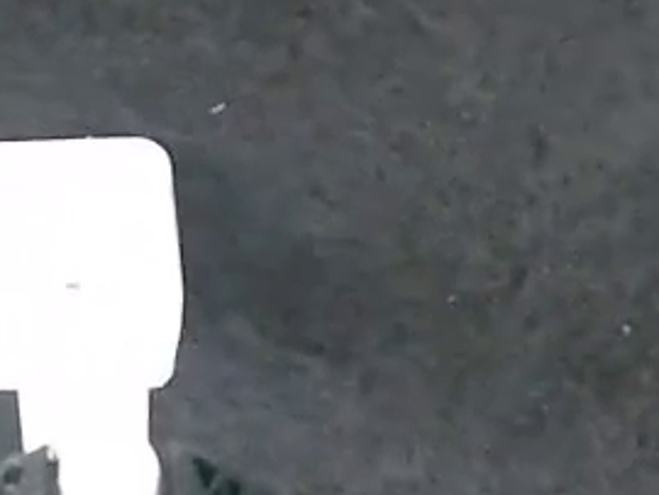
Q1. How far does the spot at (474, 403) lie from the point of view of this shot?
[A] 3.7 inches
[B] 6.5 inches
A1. B

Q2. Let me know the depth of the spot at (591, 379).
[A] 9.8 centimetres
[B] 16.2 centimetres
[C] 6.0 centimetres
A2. B

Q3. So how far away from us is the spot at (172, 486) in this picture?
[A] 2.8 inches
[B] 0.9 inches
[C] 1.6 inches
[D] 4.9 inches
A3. D

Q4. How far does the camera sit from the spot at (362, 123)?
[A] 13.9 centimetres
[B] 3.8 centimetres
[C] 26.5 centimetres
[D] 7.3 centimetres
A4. A

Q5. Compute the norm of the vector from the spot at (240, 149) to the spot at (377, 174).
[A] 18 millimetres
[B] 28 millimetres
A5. A

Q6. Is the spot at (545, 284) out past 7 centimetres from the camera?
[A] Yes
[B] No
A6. A

